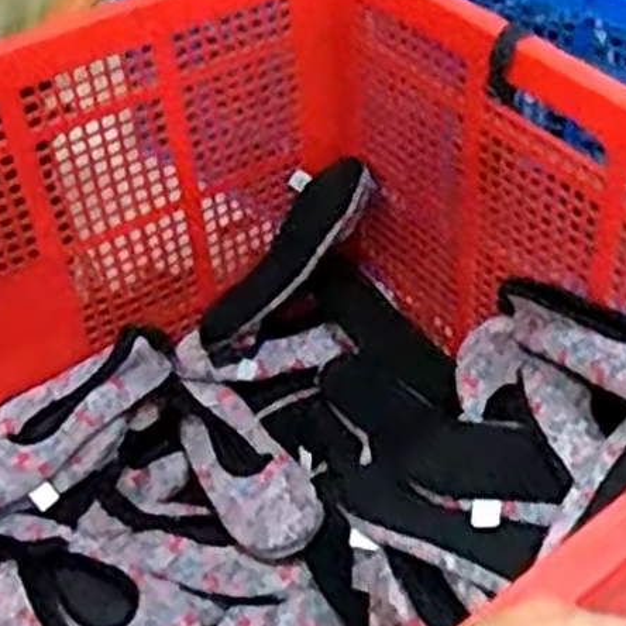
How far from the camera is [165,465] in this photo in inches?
43.06

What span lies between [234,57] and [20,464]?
1.511 ft

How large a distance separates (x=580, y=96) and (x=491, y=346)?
0.913ft

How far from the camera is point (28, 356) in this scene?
3.502 feet

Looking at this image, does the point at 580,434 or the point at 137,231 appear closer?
the point at 580,434

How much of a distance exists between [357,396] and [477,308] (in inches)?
7.60

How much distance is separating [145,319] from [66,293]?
0.368 ft

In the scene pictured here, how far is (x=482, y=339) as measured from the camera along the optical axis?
1.009m

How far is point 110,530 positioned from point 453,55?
0.617m

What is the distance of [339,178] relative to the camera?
1.136m

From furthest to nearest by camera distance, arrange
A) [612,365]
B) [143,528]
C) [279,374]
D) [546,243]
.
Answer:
[279,374], [143,528], [546,243], [612,365]

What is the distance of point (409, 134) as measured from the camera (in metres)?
1.141

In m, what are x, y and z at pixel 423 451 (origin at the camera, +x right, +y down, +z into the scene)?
(0.112, 0.139, 1.026)

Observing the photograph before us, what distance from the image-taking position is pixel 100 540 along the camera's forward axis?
102.6 cm

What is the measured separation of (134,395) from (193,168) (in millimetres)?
250

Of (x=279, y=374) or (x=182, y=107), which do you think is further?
(x=279, y=374)

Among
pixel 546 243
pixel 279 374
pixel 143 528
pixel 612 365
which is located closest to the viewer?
pixel 612 365

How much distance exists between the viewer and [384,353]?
1.170m

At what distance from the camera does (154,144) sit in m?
1.023

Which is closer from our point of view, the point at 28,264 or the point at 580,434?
the point at 580,434

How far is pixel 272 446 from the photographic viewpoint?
3.459 feet

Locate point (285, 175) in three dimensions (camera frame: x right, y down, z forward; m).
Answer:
(-0.031, -0.157, 1.140)

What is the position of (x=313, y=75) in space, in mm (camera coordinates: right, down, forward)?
(1, -257, 1077)
